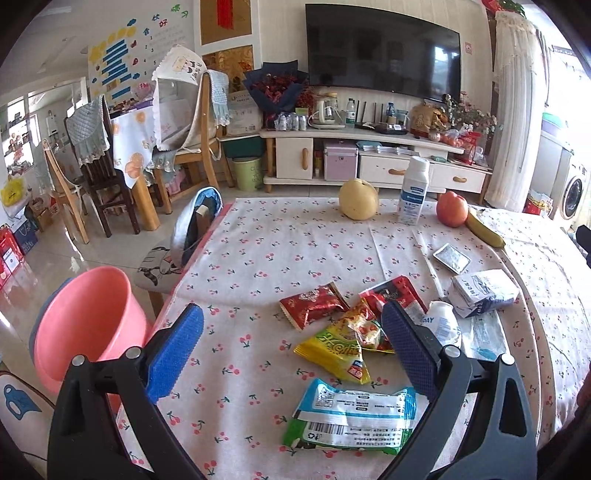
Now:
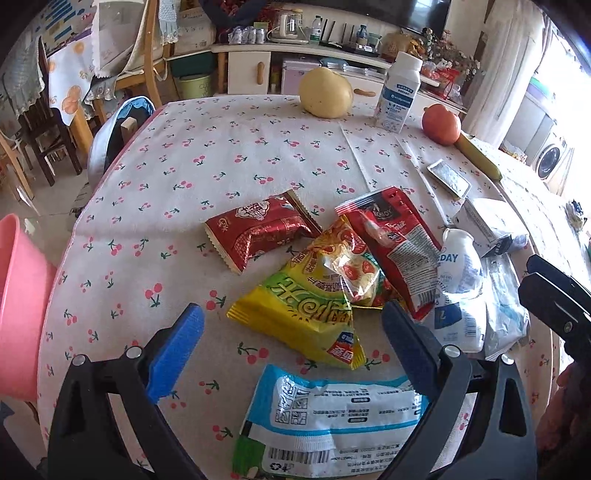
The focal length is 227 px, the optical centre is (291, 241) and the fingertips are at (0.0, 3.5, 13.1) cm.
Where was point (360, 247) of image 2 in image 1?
[371, 317]
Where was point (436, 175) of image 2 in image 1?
[439, 259]
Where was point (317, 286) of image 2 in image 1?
[343, 337]
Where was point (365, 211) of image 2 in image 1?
[378, 294]
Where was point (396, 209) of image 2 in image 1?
[401, 291]
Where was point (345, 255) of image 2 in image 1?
[361, 321]
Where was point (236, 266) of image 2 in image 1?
[299, 327]
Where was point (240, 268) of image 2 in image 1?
[301, 328]
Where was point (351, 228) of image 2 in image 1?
[367, 306]
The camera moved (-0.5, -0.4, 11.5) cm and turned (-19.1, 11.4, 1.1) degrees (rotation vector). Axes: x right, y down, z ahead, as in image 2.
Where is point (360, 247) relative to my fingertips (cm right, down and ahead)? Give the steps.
In image 1: (371, 317)
Lens distortion: too large to triangulate
Depth by eye: about 14.4 cm
Right of the camera = (x - centre x) * depth / focal length = (360 - 291) * 14.4 / 227 = 4.4 cm
Down from the camera = (y - centre y) * depth / focal length = (247 - 241) * 14.4 / 227 = 0.4 cm
Offset = (right, down, depth) - fingertips = (4.4, 0.4, 14.4) - (0.0, 3.5, 13.1) = (4.4, -3.1, 1.3) cm
Would closing now pinch that exact spot? no
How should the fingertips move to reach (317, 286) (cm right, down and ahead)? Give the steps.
In image 1: (343, 337)
Lens distortion: too large to triangulate
Depth by eye: about 12.4 cm
Right of the camera = (x - centre x) * depth / focal length = (317 - 291) * 12.4 / 227 = 1.4 cm
Down from the camera = (y - centre y) * depth / focal length = (286 - 241) * 12.4 / 227 = 2.5 cm
Offset = (right, down, depth) - fingertips = (1.4, 2.5, 12.4) - (0.0, 3.5, 13.1) = (1.4, -1.0, -0.7) cm
Would closing now pinch that exact spot? maybe
